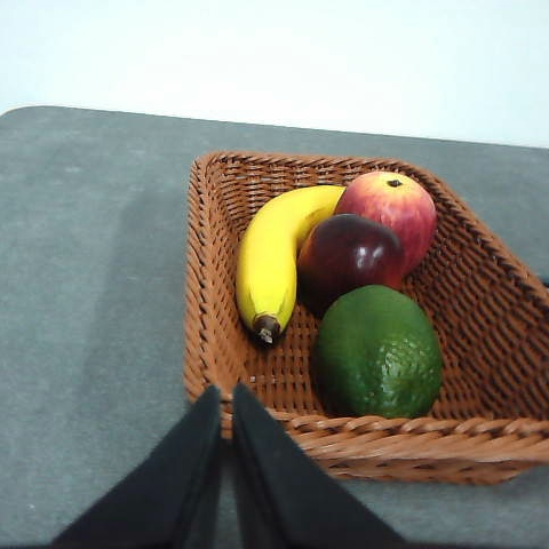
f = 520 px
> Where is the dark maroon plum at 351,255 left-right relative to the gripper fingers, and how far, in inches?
Best guess: 2.8 inches to the right.
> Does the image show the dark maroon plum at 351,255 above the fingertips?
Yes.
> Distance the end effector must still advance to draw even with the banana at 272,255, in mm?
It's 191 millimetres.
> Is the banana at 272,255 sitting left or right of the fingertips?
From what I can see, right.
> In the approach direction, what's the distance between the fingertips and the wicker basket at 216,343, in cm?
10.3 centimetres.
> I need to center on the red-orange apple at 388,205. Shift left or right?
It's right for the red-orange apple at 388,205.
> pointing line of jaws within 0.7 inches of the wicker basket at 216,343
No
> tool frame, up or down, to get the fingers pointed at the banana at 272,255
In gripper coordinates, pointing straight at the banana at 272,255 requires the gripper to move down.
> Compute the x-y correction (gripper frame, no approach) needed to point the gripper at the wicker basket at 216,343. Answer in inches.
It's 0.2 inches to the left and 1.6 inches down.
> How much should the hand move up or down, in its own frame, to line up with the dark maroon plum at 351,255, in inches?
Move 0.9 inches down.
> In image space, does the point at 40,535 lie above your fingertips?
No.
